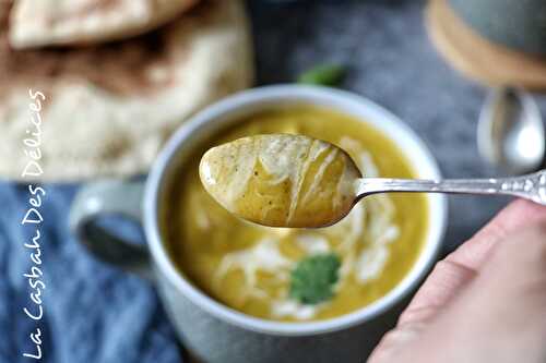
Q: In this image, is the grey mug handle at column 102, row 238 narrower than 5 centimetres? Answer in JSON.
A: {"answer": true}
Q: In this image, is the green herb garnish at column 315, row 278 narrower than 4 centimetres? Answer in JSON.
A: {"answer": true}
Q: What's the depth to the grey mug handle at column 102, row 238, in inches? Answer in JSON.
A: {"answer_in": 20.5}
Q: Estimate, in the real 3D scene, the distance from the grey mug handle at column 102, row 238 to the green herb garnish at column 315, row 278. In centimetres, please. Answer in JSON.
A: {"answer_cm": 9.4}
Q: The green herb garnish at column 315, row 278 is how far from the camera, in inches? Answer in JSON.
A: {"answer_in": 18.9}
